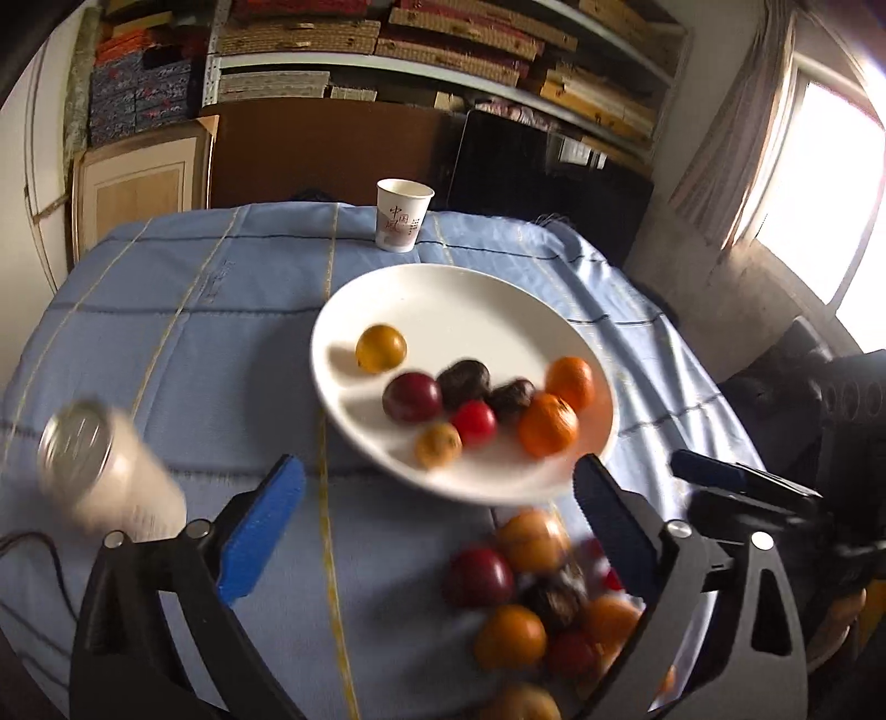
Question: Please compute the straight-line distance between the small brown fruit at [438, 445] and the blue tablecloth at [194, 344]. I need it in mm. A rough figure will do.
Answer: 226 mm

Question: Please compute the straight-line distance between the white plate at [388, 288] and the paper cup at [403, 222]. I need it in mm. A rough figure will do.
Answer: 129 mm

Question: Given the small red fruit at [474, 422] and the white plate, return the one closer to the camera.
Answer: the small red fruit

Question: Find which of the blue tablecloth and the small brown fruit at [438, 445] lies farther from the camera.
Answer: the blue tablecloth

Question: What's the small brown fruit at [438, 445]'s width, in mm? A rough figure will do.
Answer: 29 mm

